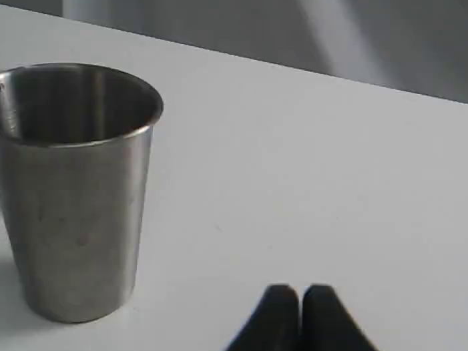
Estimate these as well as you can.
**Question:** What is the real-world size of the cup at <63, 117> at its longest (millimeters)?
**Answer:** around 137 mm

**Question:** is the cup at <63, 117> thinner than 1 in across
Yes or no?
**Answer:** no

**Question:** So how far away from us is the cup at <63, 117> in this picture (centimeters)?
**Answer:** around 32.7 cm

